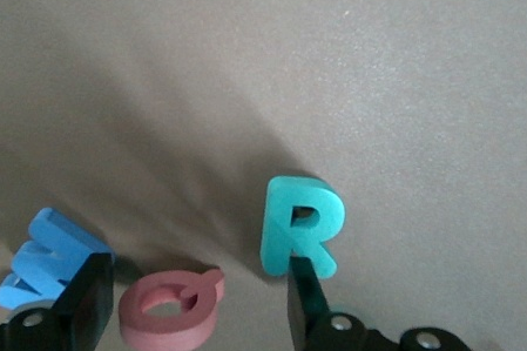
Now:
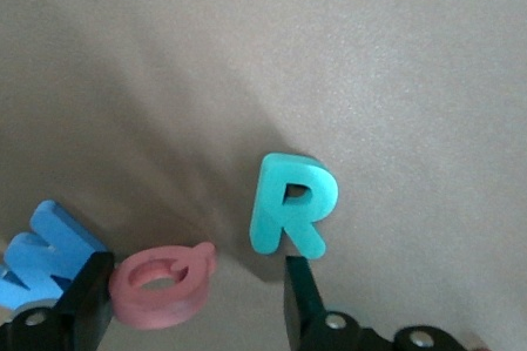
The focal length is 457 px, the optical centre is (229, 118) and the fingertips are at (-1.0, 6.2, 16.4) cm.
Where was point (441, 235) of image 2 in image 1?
[452, 246]
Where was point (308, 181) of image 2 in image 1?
[314, 203]
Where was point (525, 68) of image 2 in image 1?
[525, 78]
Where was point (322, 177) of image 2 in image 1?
[328, 199]
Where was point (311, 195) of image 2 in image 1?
[318, 216]
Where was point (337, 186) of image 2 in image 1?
[344, 206]
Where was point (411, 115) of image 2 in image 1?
[413, 131]
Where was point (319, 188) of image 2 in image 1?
[326, 209]
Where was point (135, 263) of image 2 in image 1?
[144, 287]
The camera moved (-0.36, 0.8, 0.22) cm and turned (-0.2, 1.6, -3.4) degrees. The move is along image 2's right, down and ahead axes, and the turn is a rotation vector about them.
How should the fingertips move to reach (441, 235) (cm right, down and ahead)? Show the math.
In image 1: (452, 246)
Lens distortion: small
With the camera's turn undone = (452, 246) rotated by (0.2, -1.6, 3.4) degrees = (428, 255)
Shift in y = 255 - 235 = 20 px
Pixels from centre = 255 - 118 = 137 px
Depth = (focal length · move down - pixels from centre · move ahead) / shift = (457 · 0.8 - 137 · 0.22) / 20 = (365.6 - 30.14) / 20 = 335.46 / 20 = 16.8 cm
Right of the camera = (x - centre x) · depth / focal length = (441 - 229) · 16.8 / 457 = 7.8 cm
Down from the camera = (y - centre y) · depth / focal length = (235 - 118) · 16.8 / 457 = 4.3 cm
Offset = (right, down, depth) - fingertips = (7.8, 4.3, 16.8) - (-1.0, 6.2, 16.4) = (8.8, -1.9, 0.4) cm
Would the fingertips close on that exact spot? no
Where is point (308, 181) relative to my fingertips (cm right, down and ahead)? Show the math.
In image 1: (314, 203)
Lens distortion: small
With the camera's turn undone = (314, 203) rotated by (0.2, -1.6, 3.4) degrees = (296, 205)
Shift in y = 205 - 181 = 24 px
Pixels from centre = 205 - 118 = 87 px
Depth = (focal length · move down - pixels from centre · move ahead) / shift = (457 · 0.8 - 87 · 0.22) / 24 = (365.6 - 19.14) / 24 = 346.46 / 24 = 14.4 cm
Right of the camera = (x - centre x) · depth / focal length = (308 - 229) · 14.4 / 457 = 2.5 cm
Down from the camera = (y - centre y) · depth / focal length = (181 - 118) · 14.4 / 457 = 2.0 cm
Offset = (right, down, depth) - fingertips = (2.5, 2.0, 14.4) - (-1.0, 6.2, 16.4) = (3.5, -4.2, -2.0) cm
Would the fingertips close on that exact spot? no
